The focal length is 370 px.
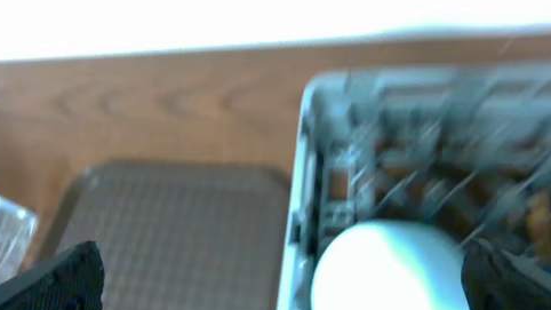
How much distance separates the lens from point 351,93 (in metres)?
0.359

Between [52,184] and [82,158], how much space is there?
5.2cm

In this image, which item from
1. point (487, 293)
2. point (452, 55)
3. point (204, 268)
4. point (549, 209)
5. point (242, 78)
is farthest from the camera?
point (242, 78)

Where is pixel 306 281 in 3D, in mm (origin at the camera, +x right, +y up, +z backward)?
(25, -102, -304)

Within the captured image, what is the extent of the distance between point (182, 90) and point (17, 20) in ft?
1.012

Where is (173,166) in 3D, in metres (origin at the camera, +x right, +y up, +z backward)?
(-0.129, -0.014, -0.468)

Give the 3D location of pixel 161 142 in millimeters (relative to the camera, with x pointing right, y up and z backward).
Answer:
(-151, 17, -492)

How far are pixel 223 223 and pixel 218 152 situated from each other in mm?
92

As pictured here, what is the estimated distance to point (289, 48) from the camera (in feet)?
1.696

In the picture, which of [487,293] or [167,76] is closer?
[487,293]

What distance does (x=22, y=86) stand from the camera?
2.055 ft

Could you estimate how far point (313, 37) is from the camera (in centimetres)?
51.1

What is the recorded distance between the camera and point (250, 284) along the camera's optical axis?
378mm

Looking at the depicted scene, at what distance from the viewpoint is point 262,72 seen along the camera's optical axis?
50.9cm

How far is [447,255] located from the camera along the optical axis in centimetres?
26.1

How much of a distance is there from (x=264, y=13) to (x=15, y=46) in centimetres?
47.1

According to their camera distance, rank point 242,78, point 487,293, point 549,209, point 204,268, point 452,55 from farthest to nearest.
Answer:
point 242,78 > point 452,55 > point 204,268 > point 549,209 > point 487,293

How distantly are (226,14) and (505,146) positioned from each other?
370 millimetres

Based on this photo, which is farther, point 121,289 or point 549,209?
point 121,289

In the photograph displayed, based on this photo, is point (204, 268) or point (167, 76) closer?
point (204, 268)

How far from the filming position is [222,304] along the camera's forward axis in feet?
1.232

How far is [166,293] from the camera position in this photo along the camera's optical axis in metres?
0.395

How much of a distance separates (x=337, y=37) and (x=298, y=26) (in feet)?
0.182
